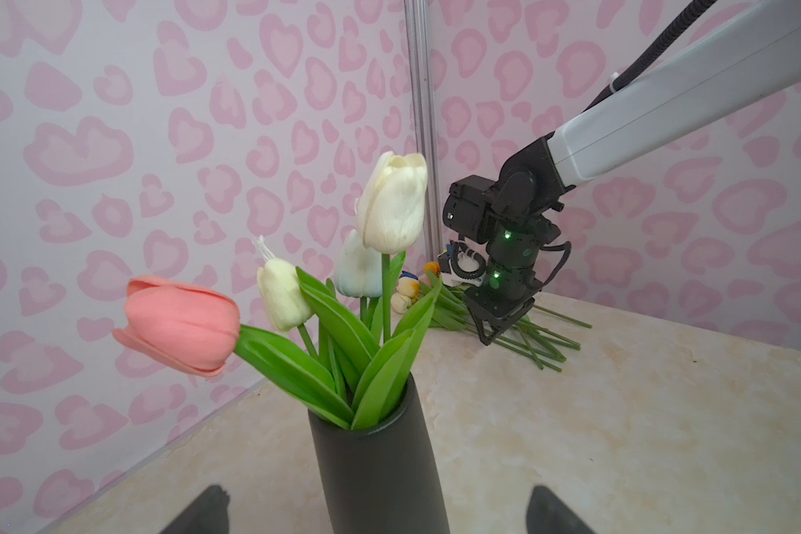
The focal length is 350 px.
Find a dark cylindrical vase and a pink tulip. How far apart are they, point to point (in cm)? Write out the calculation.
Dark cylindrical vase: at (377, 465), depth ≈ 20.9 cm
Pink tulip: at (181, 328), depth ≈ 13.5 cm
Difference in the image plane ≈ 11.0 cm
Depth difference = 20.9 − 13.5 = 7.4 cm
Total distance = √(difference in the image plane² + depth difference²) = √(11.0² + 7.4²) = 13.3 cm
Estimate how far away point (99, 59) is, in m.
0.401
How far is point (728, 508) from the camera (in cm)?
32.8
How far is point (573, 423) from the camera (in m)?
0.431
